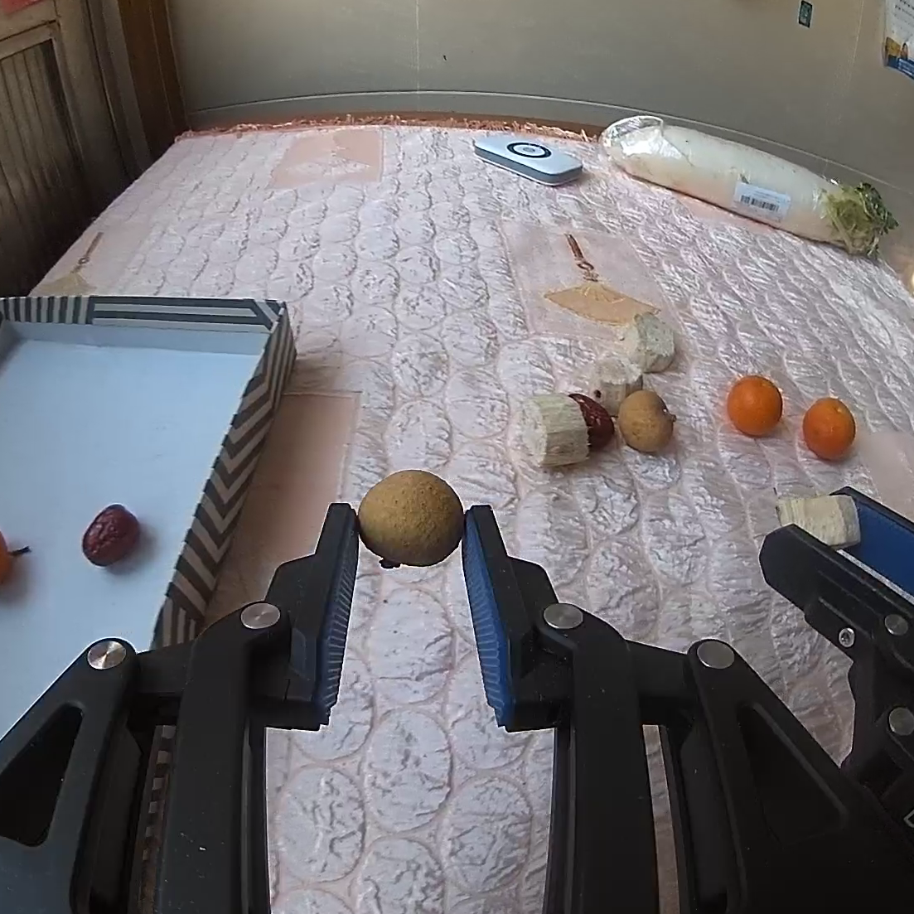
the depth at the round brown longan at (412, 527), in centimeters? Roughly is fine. 11
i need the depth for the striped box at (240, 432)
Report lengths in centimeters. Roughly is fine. 19
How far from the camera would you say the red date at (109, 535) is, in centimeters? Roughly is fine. 17
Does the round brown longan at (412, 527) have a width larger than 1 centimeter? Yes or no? Yes
